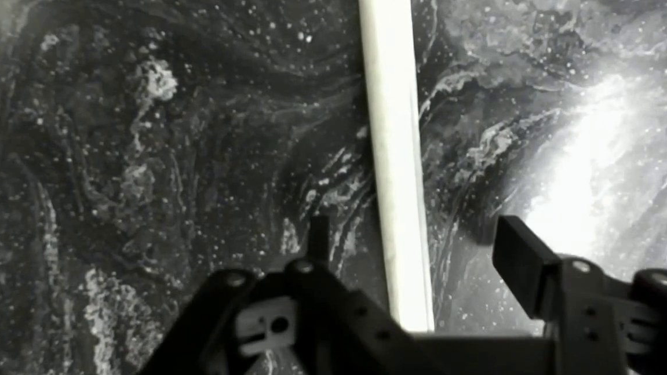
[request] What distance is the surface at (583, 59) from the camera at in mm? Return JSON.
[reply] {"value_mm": 155}
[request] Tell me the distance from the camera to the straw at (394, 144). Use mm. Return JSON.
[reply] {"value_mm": 162}
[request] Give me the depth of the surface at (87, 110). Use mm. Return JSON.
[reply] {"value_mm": 168}
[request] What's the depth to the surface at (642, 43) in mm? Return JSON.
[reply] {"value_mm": 153}
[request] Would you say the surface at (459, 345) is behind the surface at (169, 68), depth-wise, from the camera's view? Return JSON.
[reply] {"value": false}
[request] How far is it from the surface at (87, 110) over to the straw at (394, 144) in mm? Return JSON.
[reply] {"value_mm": 121}
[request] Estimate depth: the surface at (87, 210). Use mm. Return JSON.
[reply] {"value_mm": 179}
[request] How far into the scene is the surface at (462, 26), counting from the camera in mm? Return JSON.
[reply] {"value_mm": 154}
